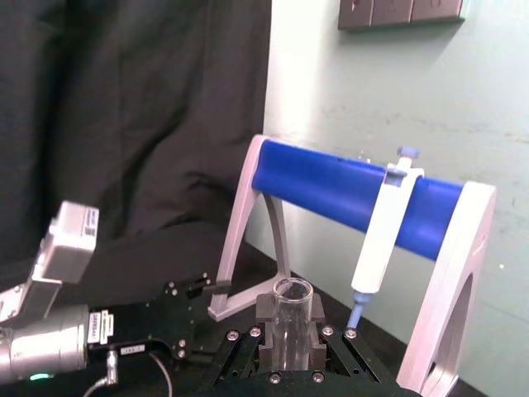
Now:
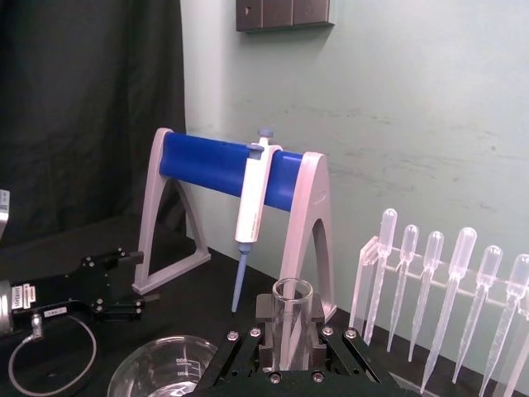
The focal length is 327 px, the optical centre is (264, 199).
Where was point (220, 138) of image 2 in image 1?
[304, 147]
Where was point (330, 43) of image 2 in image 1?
[456, 43]
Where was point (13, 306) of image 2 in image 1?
[89, 339]
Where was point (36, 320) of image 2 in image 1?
[112, 359]
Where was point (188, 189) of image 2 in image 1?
[278, 206]
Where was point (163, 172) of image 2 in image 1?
[256, 186]
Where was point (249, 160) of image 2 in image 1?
[384, 186]
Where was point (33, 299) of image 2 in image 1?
[111, 332]
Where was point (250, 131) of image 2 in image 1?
[339, 141]
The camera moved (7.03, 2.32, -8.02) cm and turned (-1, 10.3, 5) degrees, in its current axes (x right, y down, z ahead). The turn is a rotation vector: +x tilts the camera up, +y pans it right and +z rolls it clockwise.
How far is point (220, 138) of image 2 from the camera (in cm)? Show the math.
Same point in image 1: (304, 147)
Lens distortion: small
Corrected for the turn = (304, 147) rotated by (1, -10.3, -5) degrees = (240, 141)
Shift in x = 240 − 220 = 20 px
Pixels from centre = 240 − 264 = -24 px
Depth = (focal length × move right − pixels from centre × move ahead) ÷ shift = (327 × 7.03 − (-24) × (-8.02)) ÷ 20 = (2298.81 − 192.48) ÷ 20 = 2106.33 ÷ 20 = 105.3 cm
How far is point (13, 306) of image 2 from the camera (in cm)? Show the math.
Same point in image 1: (89, 339)
Lens distortion: small
Corrected for the turn = (89, 339) rotated by (1, -10.3, -5) degrees = (21, 368)
Shift in y = 368 − 306 = 62 px
Pixels from centre = 368 − 199 = 169 px
Depth = (focal length × move down − pixels from centre × move ahead) ÷ shift = (327 × 2.32 − 169 × (-8.02)) ÷ 62 = (758.64 − (-1355.38)) ÷ 62 = 2114.02 ÷ 62 = 34.1 cm
